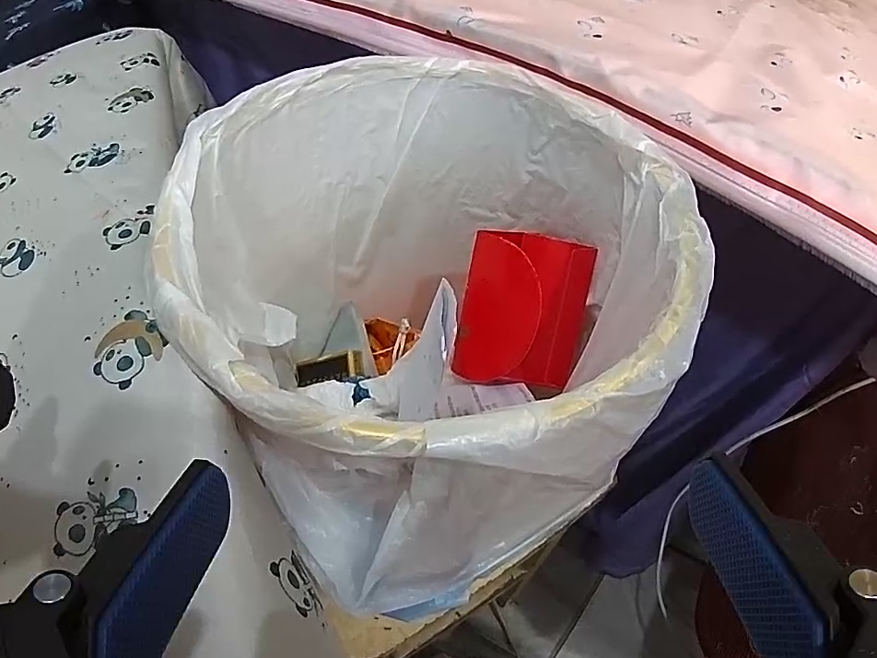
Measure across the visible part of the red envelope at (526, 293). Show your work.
Actual size ≈ 8.9 cm
Edges: (509, 381), (538, 234)
Size in pixels = √((538 − 509)² + (381 − 234)²) = 150 px
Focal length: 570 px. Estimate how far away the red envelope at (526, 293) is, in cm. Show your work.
Depth = focal length × actual size ÷ size in pixels = 570 × 8.9 ÷ 150 = 33.8 cm
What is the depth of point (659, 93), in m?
0.274
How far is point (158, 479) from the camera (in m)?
0.163
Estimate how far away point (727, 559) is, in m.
0.088
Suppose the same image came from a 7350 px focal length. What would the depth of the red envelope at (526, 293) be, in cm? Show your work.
Depth = focal length × actual size ÷ size in pixels = 7350 × 8.9 ÷ 150 = 436.1 cm
